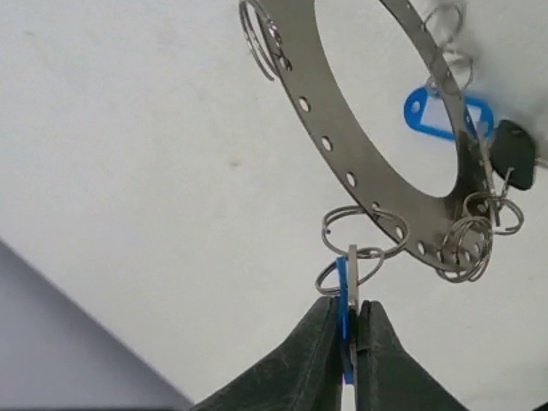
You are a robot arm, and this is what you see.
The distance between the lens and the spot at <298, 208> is 35.8 cm.
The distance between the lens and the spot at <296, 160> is 34.3 cm.
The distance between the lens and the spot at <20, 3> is 39.0 cm.
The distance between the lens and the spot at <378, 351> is 10.1 cm.
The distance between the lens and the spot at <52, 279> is 51.7 cm.
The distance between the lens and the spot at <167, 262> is 43.7 cm.
